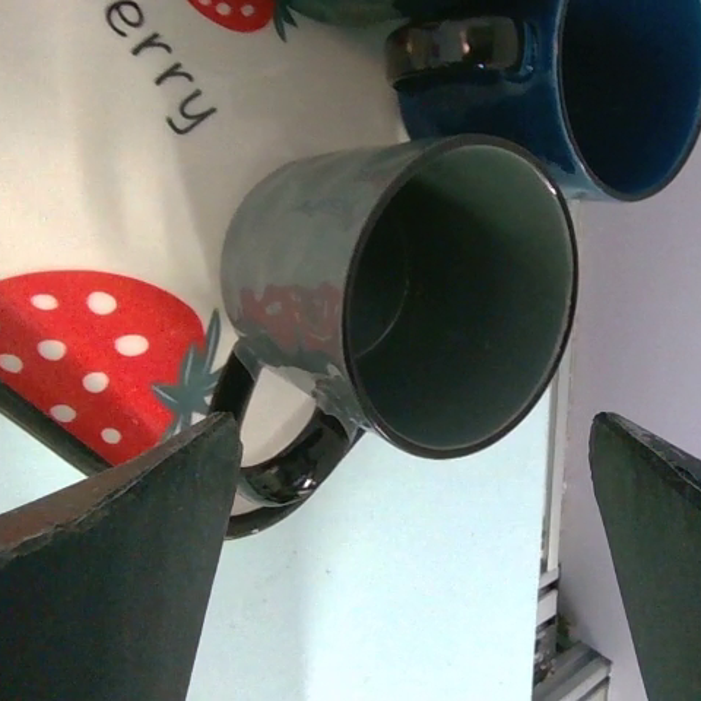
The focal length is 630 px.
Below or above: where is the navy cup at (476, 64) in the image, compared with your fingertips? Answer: The navy cup at (476, 64) appears above the fingertips in the image.
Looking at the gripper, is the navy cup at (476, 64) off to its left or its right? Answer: Right, no doubt.
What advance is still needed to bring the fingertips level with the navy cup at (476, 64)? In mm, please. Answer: 95 millimetres along the approach axis.
